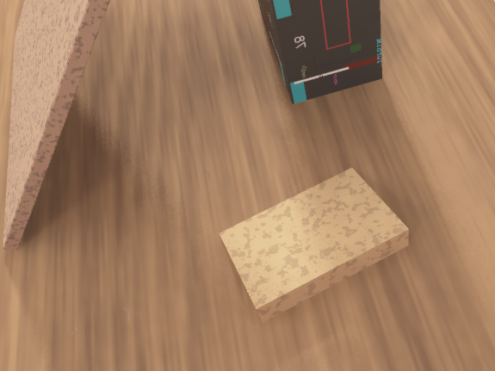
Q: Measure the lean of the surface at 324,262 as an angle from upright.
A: 74 degrees
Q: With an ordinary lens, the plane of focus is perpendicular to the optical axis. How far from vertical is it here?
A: 53 degrees
